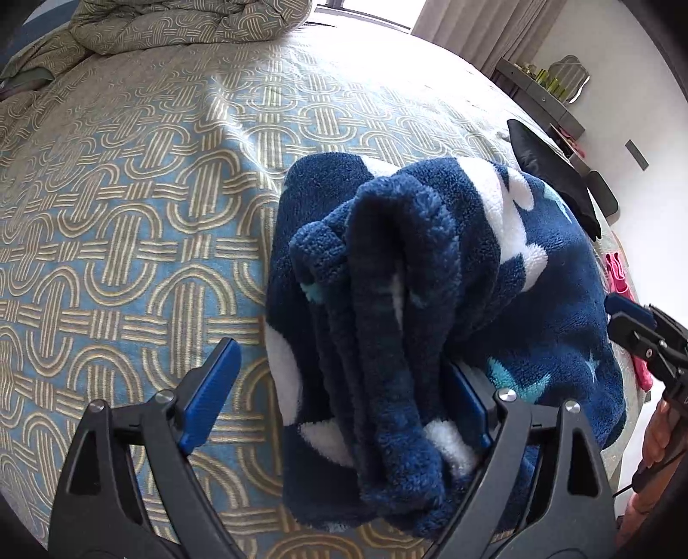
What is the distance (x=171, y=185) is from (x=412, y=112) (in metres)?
0.340

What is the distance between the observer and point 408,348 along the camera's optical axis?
0.086 metres

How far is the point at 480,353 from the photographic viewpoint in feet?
0.332

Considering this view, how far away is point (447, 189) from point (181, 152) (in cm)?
23.5

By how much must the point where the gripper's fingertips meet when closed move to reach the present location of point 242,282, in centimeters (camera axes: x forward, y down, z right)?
(3.7, -2.8, -5.9)

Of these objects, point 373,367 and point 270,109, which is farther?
point 270,109

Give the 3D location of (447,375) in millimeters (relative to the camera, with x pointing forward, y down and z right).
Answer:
(90, 40, 45)

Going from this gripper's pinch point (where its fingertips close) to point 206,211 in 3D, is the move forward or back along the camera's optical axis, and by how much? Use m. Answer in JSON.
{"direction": "forward", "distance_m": 0.054}

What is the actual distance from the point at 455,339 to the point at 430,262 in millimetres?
44

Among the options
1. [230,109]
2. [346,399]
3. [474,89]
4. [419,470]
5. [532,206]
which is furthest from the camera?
[474,89]

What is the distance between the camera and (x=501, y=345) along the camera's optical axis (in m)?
0.102

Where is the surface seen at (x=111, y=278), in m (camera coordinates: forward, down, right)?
(0.140, 0.005, -0.159)

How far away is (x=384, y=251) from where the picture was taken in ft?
0.273

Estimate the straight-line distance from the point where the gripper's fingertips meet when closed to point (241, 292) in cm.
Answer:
7.2

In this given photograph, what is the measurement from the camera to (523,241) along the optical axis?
11.0 centimetres

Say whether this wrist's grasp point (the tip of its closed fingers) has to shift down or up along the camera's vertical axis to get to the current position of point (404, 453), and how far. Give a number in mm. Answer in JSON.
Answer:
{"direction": "down", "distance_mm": 25}

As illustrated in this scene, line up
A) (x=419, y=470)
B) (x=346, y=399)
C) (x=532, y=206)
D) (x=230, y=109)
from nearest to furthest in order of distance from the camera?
(x=419, y=470) < (x=346, y=399) < (x=532, y=206) < (x=230, y=109)

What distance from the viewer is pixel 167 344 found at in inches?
5.33

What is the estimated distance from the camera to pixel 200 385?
79 millimetres

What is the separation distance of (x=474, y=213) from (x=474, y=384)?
0.065 m

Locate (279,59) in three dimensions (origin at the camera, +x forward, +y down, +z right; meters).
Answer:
(0.349, -0.373, -0.093)

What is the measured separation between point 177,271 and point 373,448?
158 mm

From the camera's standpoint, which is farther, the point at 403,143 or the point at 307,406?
the point at 403,143

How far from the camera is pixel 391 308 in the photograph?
3.28 inches

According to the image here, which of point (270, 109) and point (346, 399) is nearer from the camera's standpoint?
point (346, 399)

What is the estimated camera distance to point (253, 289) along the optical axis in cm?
16.7

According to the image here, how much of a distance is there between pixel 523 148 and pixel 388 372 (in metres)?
0.523
